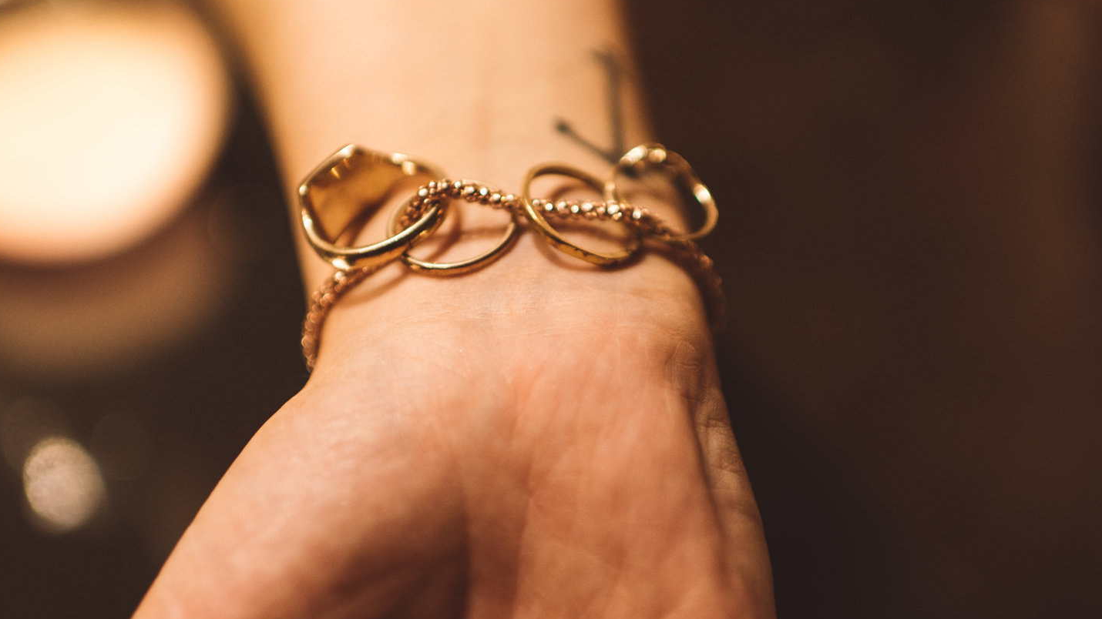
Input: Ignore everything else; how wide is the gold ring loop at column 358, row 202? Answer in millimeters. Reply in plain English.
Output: A grasp on the gold ring loop at column 358, row 202 requires a jaw opening of about 21 mm.
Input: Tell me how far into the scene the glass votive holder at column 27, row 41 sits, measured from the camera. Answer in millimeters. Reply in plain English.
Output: The glass votive holder at column 27, row 41 lies at roughly 266 mm from the camera.
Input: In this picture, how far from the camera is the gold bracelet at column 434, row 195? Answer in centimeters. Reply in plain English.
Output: Along the camera's viewing axis, the gold bracelet at column 434, row 195 is 18.7 cm out.
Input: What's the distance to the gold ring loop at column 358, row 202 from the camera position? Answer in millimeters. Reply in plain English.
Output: The camera sees the gold ring loop at column 358, row 202 at a depth of 192 mm.
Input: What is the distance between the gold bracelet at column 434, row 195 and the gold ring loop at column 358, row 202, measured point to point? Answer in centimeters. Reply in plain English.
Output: Going straight from the gold bracelet at column 434, row 195 to the gold ring loop at column 358, row 202 covers 1.3 cm.
